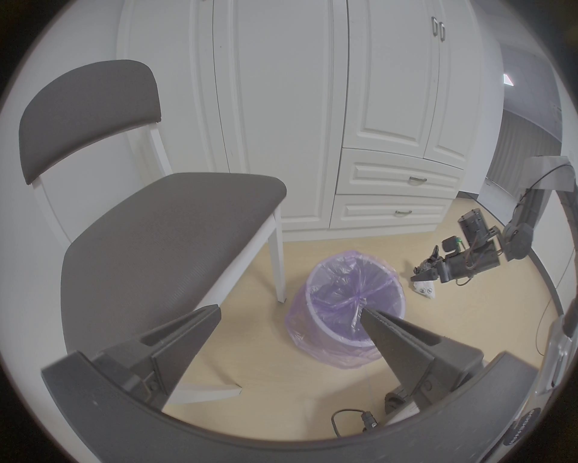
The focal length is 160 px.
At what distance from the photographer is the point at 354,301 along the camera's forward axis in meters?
0.347

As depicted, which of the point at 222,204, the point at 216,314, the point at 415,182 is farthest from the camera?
the point at 415,182

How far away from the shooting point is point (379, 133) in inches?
17.83

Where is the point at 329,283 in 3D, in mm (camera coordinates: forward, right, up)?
(350, 96, -120)

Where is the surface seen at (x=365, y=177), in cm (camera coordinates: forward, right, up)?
(56.2, 30.5, 21.6)

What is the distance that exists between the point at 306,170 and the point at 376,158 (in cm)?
27.7

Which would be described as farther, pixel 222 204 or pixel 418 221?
pixel 418 221

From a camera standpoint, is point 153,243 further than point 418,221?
No

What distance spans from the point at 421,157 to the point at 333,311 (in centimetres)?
70.8

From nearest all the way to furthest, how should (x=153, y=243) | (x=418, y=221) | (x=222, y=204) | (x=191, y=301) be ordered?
(x=191, y=301)
(x=153, y=243)
(x=222, y=204)
(x=418, y=221)

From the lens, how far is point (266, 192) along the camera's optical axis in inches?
9.09

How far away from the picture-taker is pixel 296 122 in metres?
0.431

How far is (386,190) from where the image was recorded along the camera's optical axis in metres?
0.603

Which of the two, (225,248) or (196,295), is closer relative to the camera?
(196,295)

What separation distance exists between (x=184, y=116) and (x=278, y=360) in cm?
82.0

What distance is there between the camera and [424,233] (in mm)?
807

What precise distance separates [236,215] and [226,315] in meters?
0.469

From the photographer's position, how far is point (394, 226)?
75.6 cm

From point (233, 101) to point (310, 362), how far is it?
2.673 ft

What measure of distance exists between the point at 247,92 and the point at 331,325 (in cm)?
63.8

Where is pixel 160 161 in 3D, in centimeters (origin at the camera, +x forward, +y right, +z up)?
(34.2, -36.4, 20.1)

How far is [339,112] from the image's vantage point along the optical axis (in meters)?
0.411

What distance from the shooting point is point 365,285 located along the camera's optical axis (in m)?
0.361
